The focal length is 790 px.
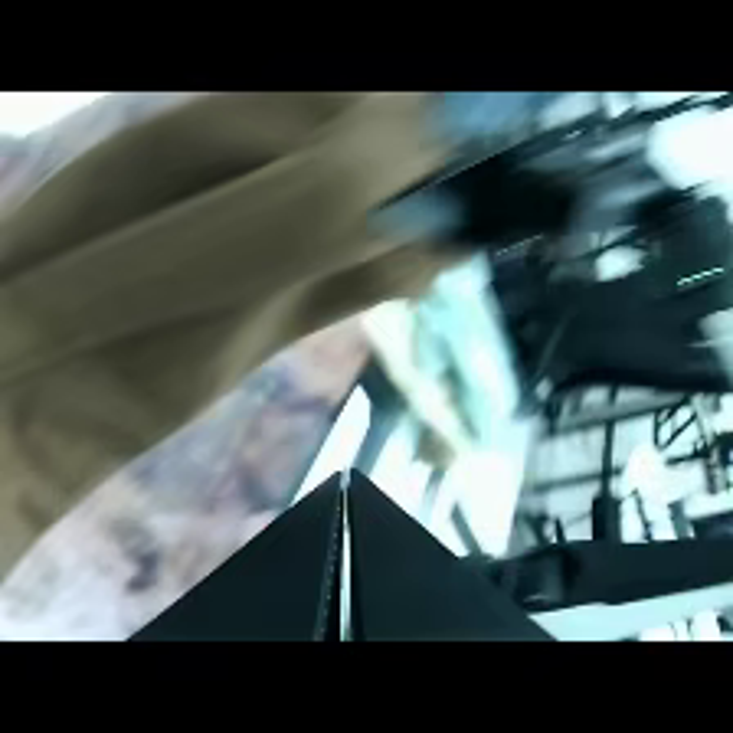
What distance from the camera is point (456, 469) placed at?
934 millimetres

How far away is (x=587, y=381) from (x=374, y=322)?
1340 millimetres

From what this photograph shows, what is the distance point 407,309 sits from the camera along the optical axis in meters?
0.822

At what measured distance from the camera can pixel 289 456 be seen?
0.680 m

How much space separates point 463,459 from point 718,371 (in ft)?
3.870

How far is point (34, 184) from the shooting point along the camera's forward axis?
0.491m

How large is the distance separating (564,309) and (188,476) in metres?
1.485

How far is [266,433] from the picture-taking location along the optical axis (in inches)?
25.90

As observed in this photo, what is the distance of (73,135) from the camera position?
1.720ft

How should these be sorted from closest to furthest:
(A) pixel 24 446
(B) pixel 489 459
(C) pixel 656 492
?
(A) pixel 24 446 → (B) pixel 489 459 → (C) pixel 656 492

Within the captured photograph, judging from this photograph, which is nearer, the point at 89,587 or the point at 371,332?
the point at 89,587

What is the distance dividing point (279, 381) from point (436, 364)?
0.240 m

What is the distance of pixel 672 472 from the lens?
6.062 ft

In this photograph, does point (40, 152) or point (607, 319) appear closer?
point (40, 152)

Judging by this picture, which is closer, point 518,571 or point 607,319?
point 518,571

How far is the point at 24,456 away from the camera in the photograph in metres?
0.448

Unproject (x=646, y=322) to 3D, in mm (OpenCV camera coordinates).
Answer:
(708, -133, 1825)

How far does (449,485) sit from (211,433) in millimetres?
392

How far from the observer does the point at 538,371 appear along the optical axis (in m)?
1.919

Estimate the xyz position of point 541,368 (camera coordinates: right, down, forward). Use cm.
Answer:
(49.0, -2.7, 192.8)

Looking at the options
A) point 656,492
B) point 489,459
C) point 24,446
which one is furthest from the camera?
point 656,492

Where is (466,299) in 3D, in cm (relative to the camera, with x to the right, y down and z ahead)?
(13.6, -8.7, 85.5)

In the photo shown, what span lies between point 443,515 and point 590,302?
3.705ft
